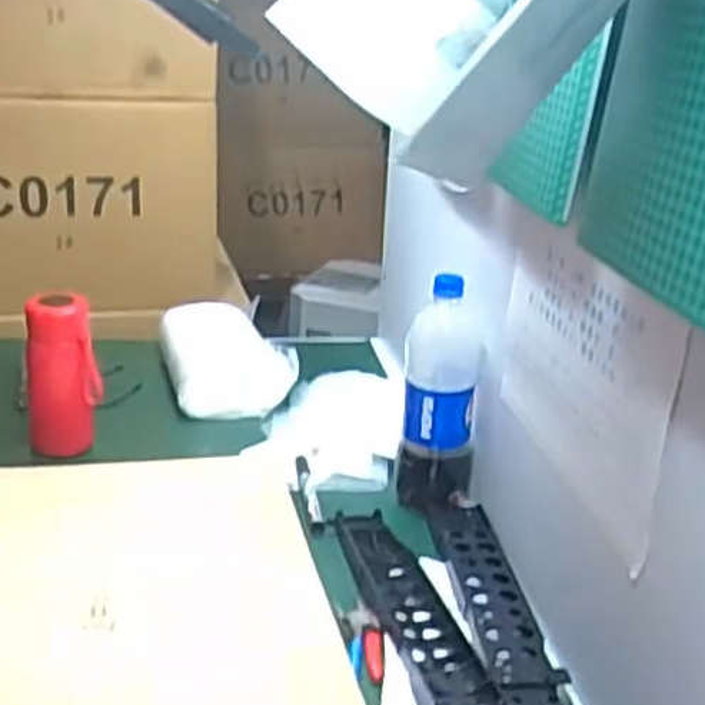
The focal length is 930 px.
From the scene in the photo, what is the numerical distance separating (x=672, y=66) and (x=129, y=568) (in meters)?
0.59

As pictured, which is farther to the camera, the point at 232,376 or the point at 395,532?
the point at 232,376

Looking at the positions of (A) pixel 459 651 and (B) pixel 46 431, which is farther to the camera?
(B) pixel 46 431

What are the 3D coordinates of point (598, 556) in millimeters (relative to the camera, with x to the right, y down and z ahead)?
(188, 156, 723)

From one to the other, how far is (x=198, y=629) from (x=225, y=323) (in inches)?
22.37

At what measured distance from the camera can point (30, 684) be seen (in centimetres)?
69.9

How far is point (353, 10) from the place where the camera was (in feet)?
2.37

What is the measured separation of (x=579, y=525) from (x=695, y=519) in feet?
0.57

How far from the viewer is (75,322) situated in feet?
3.34

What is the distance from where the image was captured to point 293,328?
1.93 m

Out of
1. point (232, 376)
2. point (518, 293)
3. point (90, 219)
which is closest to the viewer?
point (518, 293)

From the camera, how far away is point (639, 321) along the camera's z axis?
64.7 centimetres

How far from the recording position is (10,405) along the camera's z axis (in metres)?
1.14

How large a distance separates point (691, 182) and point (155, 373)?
0.83 meters

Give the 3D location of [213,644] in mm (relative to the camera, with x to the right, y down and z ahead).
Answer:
(-111, 232, 747)

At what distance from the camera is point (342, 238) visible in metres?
2.35

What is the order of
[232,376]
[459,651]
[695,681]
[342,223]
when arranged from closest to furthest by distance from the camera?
[695,681], [459,651], [232,376], [342,223]

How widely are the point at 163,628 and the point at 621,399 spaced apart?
40.6cm

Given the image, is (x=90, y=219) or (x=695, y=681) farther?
(x=90, y=219)

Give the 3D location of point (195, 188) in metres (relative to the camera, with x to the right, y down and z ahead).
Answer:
(-0.247, -0.259, 1.453)

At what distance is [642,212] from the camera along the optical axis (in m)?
0.58

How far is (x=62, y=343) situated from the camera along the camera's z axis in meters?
1.02

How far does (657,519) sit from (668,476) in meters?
0.04
